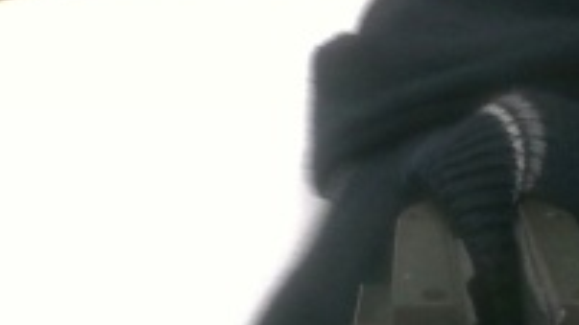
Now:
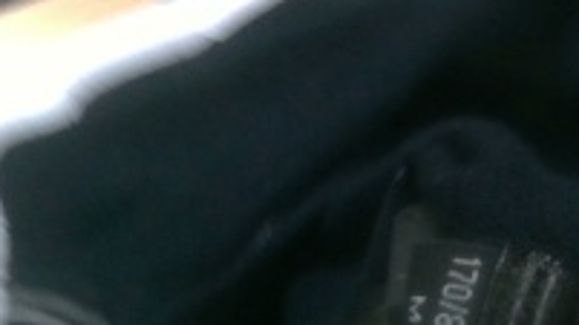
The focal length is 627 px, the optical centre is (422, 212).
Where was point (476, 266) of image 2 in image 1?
moved
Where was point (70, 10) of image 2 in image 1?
out of view
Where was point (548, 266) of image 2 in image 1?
on the gripper
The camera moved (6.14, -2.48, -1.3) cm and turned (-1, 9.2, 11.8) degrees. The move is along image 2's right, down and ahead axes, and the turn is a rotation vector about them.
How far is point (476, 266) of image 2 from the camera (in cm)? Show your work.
Match in image 1: it moved, so can't triangulate
Depth by eye: about 8.9 cm
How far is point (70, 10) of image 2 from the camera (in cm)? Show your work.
Match in image 1: out of view, so can't triangulate
Depth by eye: about 43.6 cm
